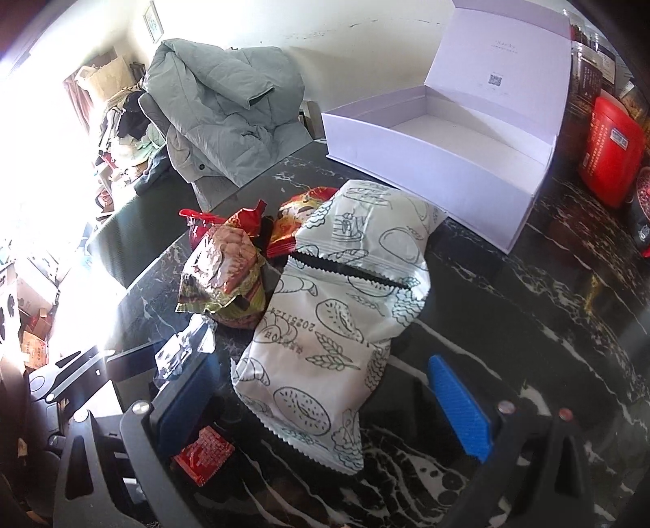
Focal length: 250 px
<question>Which is closer to the camera if you compare pixel x=189, y=375 and pixel x=115, y=310? Answer in a sentence.</question>
<answer>Pixel x=189, y=375 is closest.</answer>
<question>Which is nearer to the camera, would you say: pixel x=474, y=312 or pixel x=363, y=324? Tell me briefly.</question>
<answer>Closer: pixel x=363, y=324</answer>
<question>Pixel x=201, y=282 is how far from pixel x=189, y=375? A rough figure will do. Answer in a sentence.</question>
<answer>They're about 2 in apart.</answer>
<question>Work out whether pixel x=201, y=282 or pixel x=449, y=96 is the more distant one. Tell me briefly.</question>
<answer>pixel x=449, y=96</answer>
<question>depth from camera for pixel x=335, y=412
A rough figure will do. Answer in a sentence.</question>
<answer>I'd estimate 4 in.</answer>
<question>What is the distance between pixel x=449, y=96 and pixel x=474, y=312, measured point to point? A rough figure will do. Tell me briefly.</question>
<answer>Around 14 in.</answer>
